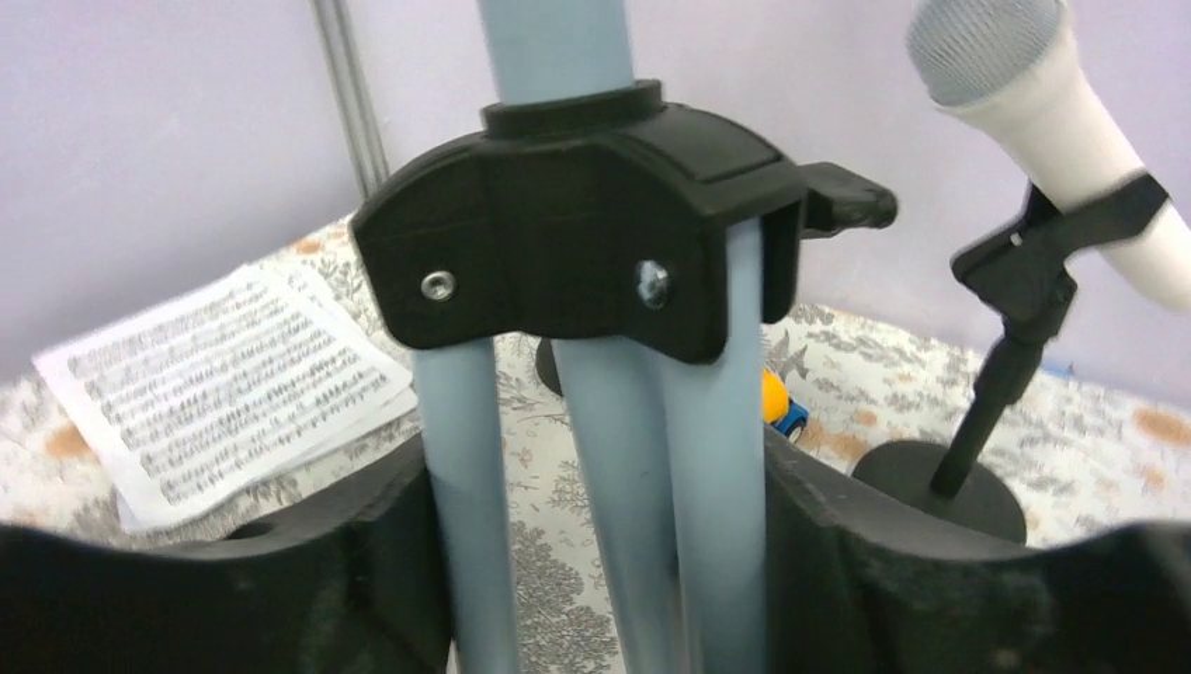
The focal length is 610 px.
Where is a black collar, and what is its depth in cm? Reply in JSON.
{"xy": [576, 240], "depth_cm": 8.3}
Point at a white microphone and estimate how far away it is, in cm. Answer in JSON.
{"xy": [1040, 98], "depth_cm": 22.1}
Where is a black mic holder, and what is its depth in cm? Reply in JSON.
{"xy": [982, 421], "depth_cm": 35.4}
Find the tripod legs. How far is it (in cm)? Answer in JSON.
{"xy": [604, 464], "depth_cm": 10.0}
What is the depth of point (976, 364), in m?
0.539
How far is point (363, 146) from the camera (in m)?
0.800
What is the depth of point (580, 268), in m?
0.085
